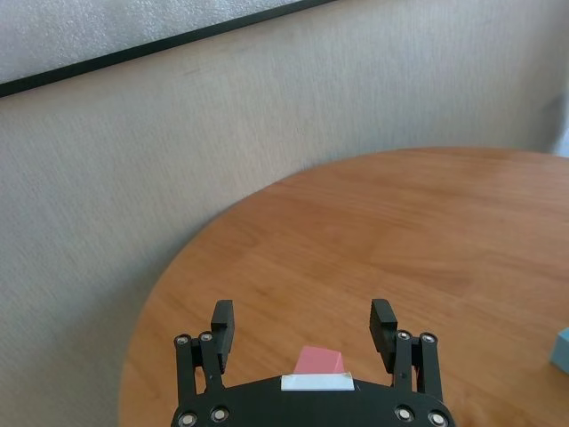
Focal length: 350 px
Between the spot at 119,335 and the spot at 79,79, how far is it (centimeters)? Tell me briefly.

Best guess: 36.7 cm.

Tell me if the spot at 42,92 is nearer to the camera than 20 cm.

no

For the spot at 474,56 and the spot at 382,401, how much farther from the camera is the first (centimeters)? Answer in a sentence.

The spot at 474,56 is 65.5 cm farther back.

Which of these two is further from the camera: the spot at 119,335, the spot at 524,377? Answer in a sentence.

The farther one is the spot at 119,335.

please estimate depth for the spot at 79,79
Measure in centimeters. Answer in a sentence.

The camera is 39.1 cm from the spot at 79,79.

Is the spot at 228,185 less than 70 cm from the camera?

yes

